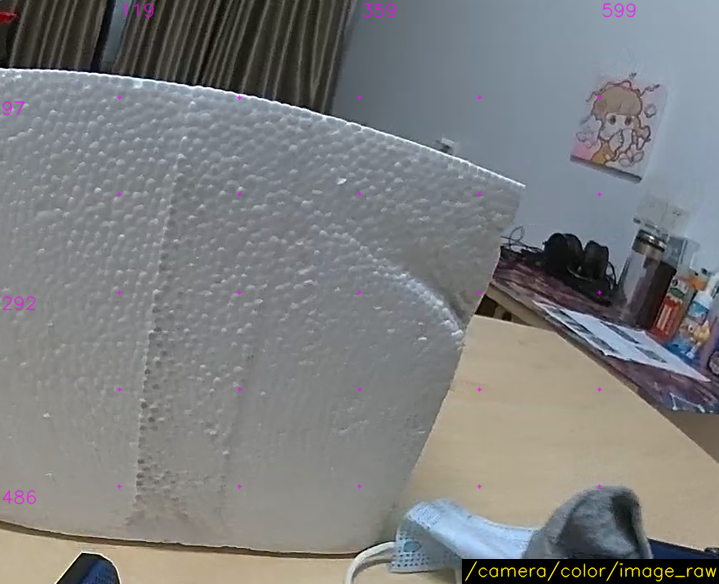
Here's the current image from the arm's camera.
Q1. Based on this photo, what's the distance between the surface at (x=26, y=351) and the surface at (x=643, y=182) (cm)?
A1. 147.2 cm.

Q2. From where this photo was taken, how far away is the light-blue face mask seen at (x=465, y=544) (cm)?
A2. 18.1 cm.

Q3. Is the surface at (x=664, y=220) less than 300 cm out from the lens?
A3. Yes.

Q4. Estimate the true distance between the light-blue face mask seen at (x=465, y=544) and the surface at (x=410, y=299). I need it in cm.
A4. 10.1 cm.

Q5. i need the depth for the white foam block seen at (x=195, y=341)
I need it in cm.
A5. 14.3 cm.

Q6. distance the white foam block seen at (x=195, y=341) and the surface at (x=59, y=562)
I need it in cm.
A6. 10.0 cm.

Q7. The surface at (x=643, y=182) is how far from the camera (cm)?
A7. 126.2 cm.

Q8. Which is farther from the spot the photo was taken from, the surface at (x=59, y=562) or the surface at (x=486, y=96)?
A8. The surface at (x=486, y=96).

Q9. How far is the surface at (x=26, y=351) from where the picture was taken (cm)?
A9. 12.9 cm.

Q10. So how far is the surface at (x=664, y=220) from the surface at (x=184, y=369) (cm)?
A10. 136.2 cm.

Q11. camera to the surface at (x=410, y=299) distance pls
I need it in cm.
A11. 15.8 cm.

